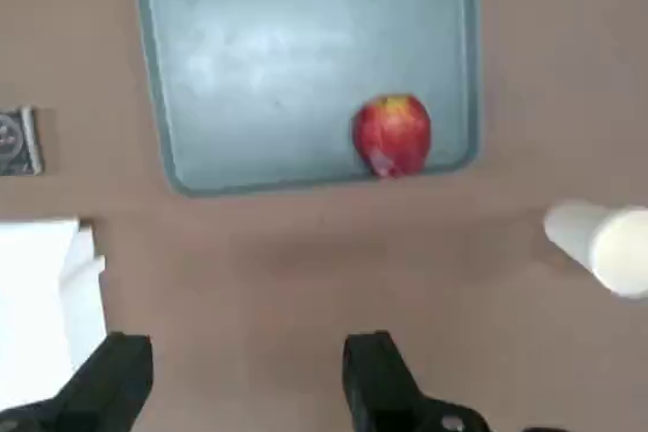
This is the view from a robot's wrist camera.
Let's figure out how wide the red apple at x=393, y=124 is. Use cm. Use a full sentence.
The true width of the red apple at x=393, y=124 is 7.7 cm.
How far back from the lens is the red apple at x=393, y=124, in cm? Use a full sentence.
Measured from the camera, the red apple at x=393, y=124 is 45.9 cm away.
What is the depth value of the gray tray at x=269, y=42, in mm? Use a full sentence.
The gray tray at x=269, y=42 sits 483 mm from the camera.
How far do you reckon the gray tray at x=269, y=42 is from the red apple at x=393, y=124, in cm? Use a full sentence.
Between the gray tray at x=269, y=42 and the red apple at x=393, y=124, the distance is 15.9 cm.
